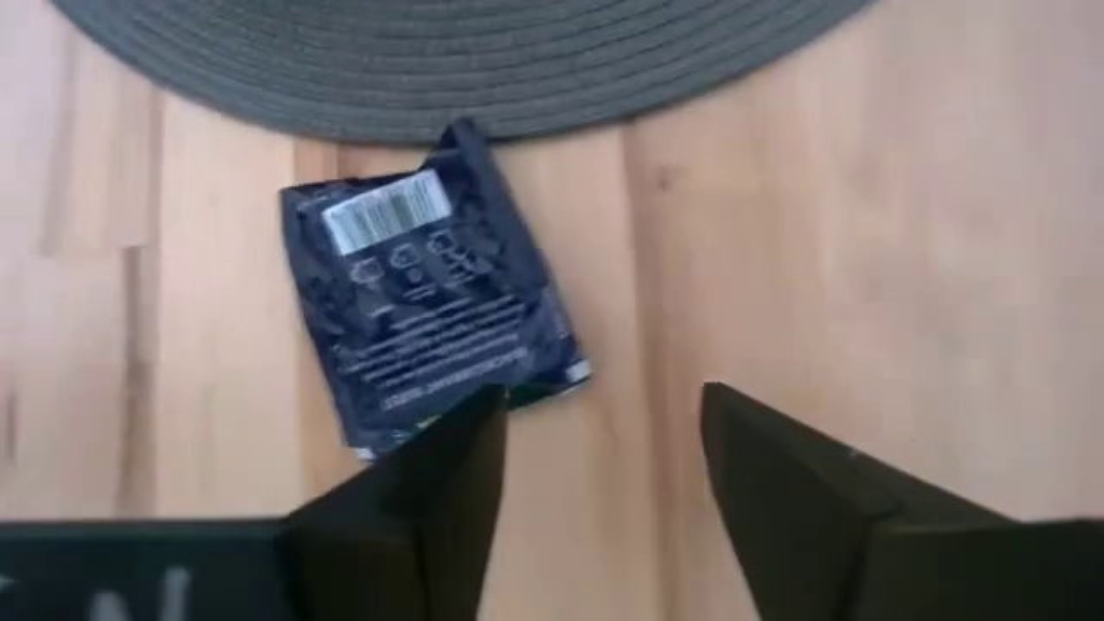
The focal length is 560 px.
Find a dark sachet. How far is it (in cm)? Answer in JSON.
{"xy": [435, 316], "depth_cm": 13.8}
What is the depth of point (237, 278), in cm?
15.5
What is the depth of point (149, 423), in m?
0.154
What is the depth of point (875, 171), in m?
0.137
